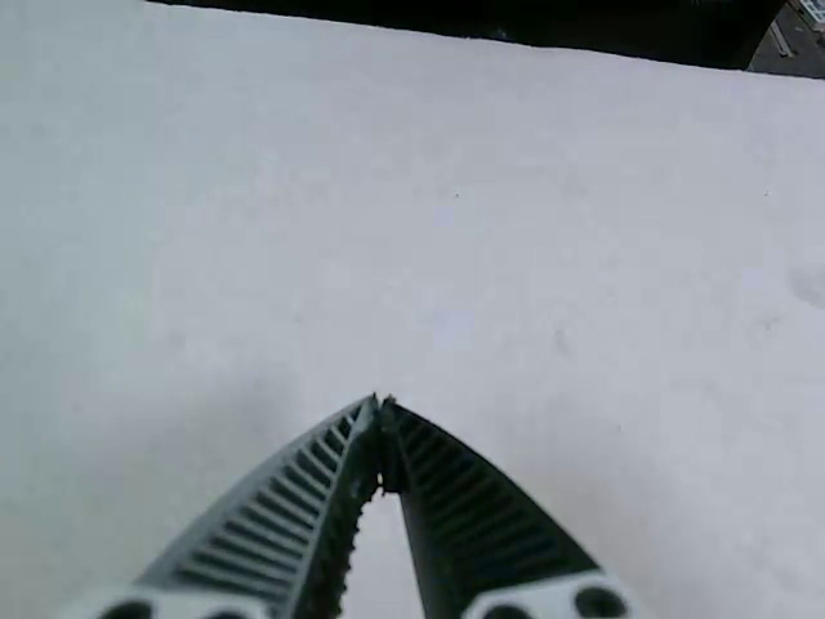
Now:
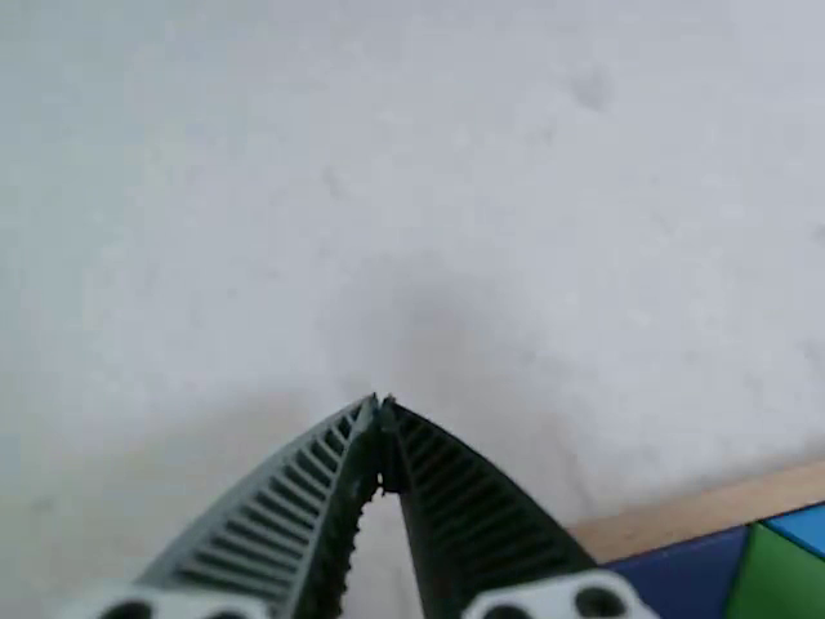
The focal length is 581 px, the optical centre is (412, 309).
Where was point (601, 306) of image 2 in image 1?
[812, 520]
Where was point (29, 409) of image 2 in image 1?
hidden
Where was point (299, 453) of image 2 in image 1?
on the gripper
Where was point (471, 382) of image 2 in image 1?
[680, 584]
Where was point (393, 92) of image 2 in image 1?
[604, 258]
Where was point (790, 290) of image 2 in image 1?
out of view
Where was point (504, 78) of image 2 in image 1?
[711, 259]
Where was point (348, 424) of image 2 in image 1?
on the gripper
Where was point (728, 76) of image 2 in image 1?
out of view
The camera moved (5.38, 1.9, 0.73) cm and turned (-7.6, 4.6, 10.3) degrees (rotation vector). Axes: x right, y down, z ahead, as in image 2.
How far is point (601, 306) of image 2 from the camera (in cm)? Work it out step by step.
In image 1: (812, 520)
Lens distortion: small
Corrected for the turn = (812, 520) rotated by (7.6, -4.6, -10.3) degrees = (758, 365)
Parallax in x = 758 - 601 = 157 px
Pixels from centre = 758 - 412 = 346 px
Depth = (focal length × move right - pixels from centre × move ahead) / parallax = (581 × 5.38 - 346 × 0.73) / 157 = (3125.78 - 252.58) / 157 = 2873.2 / 157 = 18.3 cm
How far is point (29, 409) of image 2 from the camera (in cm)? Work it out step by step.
In image 1: hidden, so can't triangulate
Depth by eye ≈ 14.9 cm
